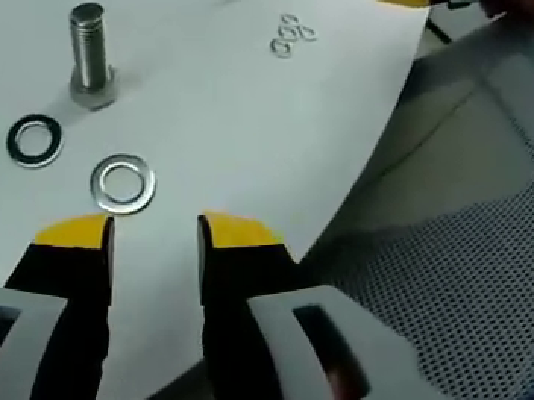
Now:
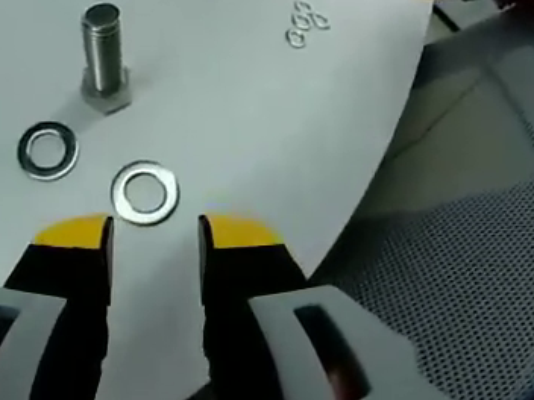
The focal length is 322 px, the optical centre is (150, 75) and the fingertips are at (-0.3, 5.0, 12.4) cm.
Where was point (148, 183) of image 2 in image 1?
[125, 175]
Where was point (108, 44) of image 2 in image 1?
[93, 40]
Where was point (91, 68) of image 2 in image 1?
[79, 66]
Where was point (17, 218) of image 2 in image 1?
[2, 203]
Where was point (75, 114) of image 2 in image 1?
[62, 109]
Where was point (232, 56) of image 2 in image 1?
[217, 63]
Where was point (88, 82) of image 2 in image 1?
[76, 79]
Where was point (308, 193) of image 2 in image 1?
[290, 197]
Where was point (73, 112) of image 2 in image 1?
[61, 107]
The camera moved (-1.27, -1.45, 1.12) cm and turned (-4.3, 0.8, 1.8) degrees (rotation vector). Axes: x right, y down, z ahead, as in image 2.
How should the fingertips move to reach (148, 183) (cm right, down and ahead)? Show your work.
Same point in image 1: (125, 175)
Lens distortion: small
Corrected for the turn = (125, 175) rotated by (4.3, -0.8, -1.8) degrees = (124, 150)
Shift in y = 150 − 183 = -33 px
Pixels from centre = 150 − 75 = 75 px
Depth = (focal length × move down − pixels from centre × move ahead) ÷ shift = (322 × (-1.45) − 75 × 1.12) ÷ (-33) = (-466.9 − 84) ÷ (-33) = -550.9 ÷ (-33) = 16.7 cm
Right of the camera ≈ -0.2 cm
Down from the camera ≈ 5.9 cm
Offset = (right, down, depth) − fingertips = (-0.2, 5.9, 16.7) − (-0.3, 5.0, 12.4) = (0.1, 0.9, 4.3) cm
Between the fingers? no
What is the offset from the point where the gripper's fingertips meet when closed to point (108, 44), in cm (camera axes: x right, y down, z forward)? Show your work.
Same point in image 1: (93, 40)
Lens distortion: small
Corrected for the turn = (93, 40) rotated by (4.3, -0.8, -1.8) degrees = (86, 17)
Shift in y = 17 − 44 = -27 px
Pixels from centre = 17 − 75 = -58 px
Depth = (focal length × move down − pixels from centre × move ahead) ÷ shift = (322 × (-1.45) − (-58) × 1.12) ÷ (-27) = (-466.9 − (-64.96)) ÷ (-27) = -401.94 ÷ (-27) = 14.9 cm
Right of the camera = (x − centre x) × depth ÷ focal length = (108 − 150) × 14.9 ÷ 322 = -1.9 cm
Down from the camera = (y − centre y) × depth ÷ focal length = (44 − 75) × 14.9 ÷ 322 = -1.4 cm
Offset = (right, down, depth) − fingertips = (-1.9, -1.4, 14.9) − (-0.3, 5.0, 12.4) = (-1.6, -6.4, 2.5) cm
Between the fingers? no
